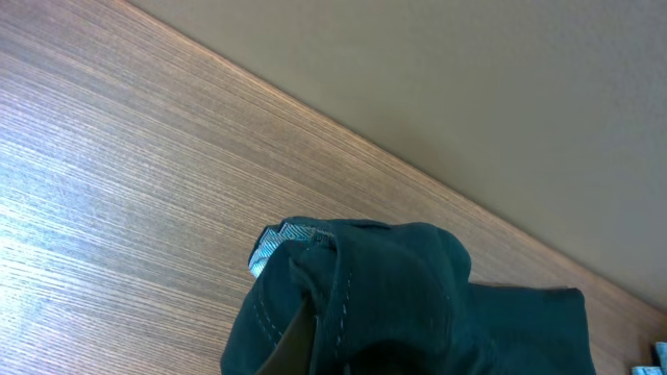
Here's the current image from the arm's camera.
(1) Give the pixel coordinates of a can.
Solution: not in the image
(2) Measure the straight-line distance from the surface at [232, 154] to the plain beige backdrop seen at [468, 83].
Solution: 9.3 inches
